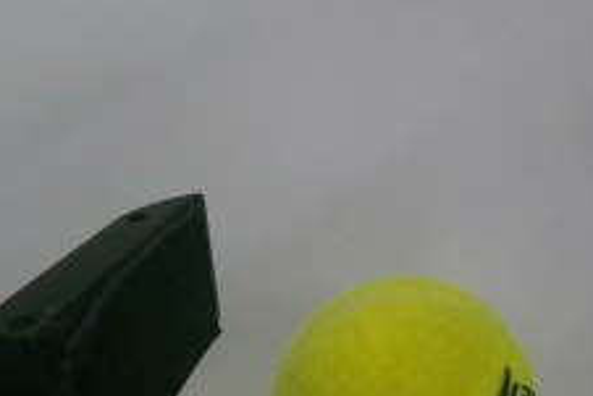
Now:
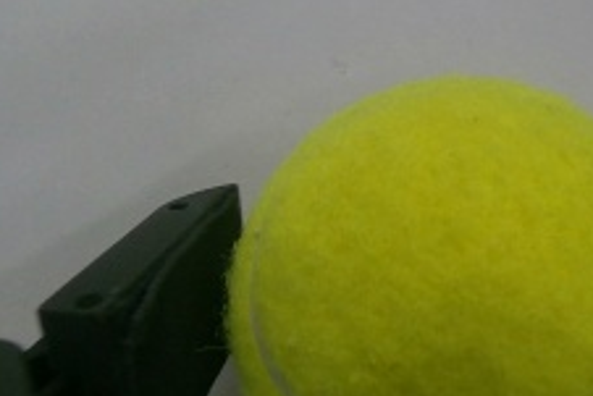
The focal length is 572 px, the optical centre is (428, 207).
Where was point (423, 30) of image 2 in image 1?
[388, 196]
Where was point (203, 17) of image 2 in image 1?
[234, 191]
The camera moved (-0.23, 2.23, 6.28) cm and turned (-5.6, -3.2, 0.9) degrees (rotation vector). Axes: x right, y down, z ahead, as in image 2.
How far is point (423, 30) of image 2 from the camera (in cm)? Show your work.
In image 1: (388, 196)
Lens distortion: small
With the camera's turn undone = (388, 196) rotated by (5.6, 3.2, -0.9) degrees = (419, 140)
Disparity in y = 140 - 30 = 110 px
Pixels from centre = 140 - 207 = -67 px
Depth = (focal length * move down - pixels from centre * move ahead) / disparity = (572 * 2.23 - (-67) * 6.28) / 110 = (1275.56 - (-420.76)) / 110 = 1696.32 / 110 = 15.4 cm
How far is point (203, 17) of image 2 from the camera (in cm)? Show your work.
In image 1: (234, 191)
Lens distortion: small
With the camera's turn undone = (234, 191) rotated by (5.6, 3.2, -0.9) degrees = (267, 138)
Disparity in y = 138 - 17 = 121 px
Pixels from centre = 138 - 207 = -69 px
Depth = (focal length * move down - pixels from centre * move ahead) / disparity = (572 * 2.23 - (-69) * 6.28) / 121 = (1275.56 - (-433.32)) / 121 = 1708.88 / 121 = 14.1 cm
